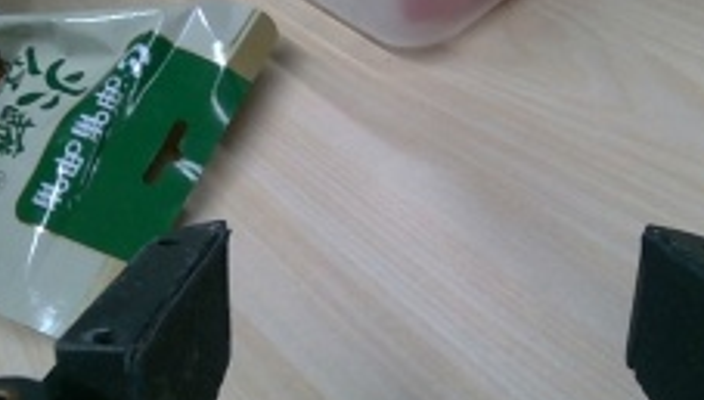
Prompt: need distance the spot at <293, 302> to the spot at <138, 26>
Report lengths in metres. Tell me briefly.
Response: Measured in 3D, the distance from the spot at <293, 302> to the spot at <138, 26> is 0.125 metres.

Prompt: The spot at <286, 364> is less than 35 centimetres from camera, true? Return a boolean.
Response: True

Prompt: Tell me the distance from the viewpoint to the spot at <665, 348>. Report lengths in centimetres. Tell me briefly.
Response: The estimated depth of the spot at <665, 348> from the camera is 9.1 centimetres.

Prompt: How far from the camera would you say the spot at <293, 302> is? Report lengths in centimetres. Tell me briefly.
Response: The estimated depth of the spot at <293, 302> from the camera is 18.9 centimetres.

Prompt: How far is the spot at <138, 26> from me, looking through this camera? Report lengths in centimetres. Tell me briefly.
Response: The distance from the camera to the spot at <138, 26> is 24.8 centimetres.

